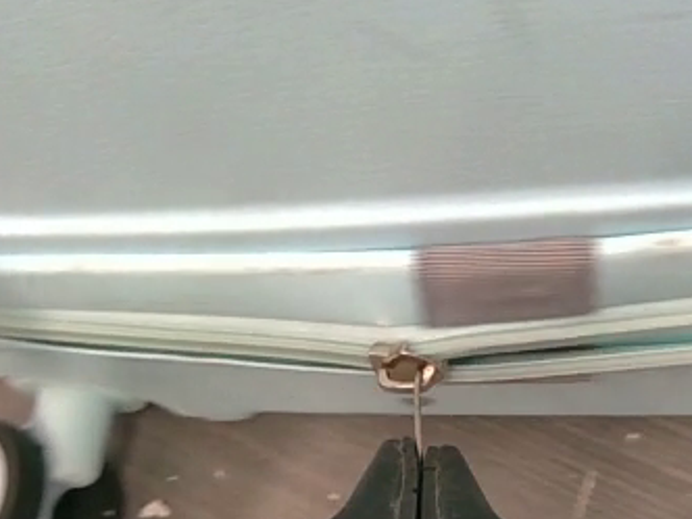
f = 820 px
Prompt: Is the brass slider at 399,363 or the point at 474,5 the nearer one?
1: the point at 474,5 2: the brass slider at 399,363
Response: 1

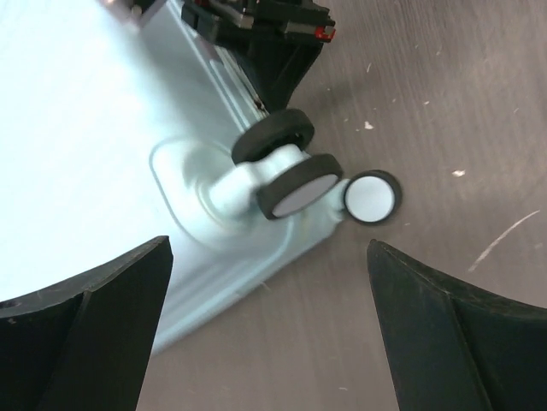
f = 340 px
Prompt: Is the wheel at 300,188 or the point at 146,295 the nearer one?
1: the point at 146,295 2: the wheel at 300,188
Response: 1

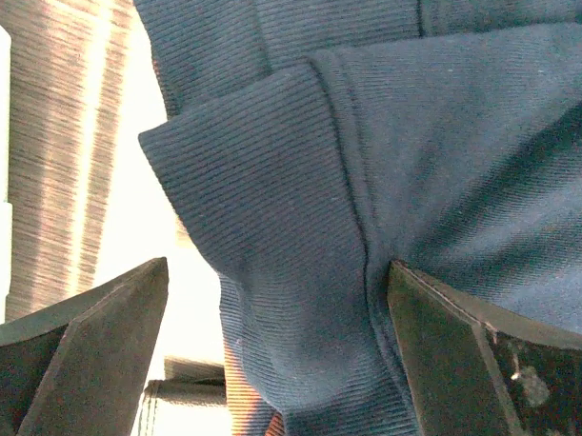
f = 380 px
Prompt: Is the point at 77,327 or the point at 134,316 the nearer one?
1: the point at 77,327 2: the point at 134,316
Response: 1

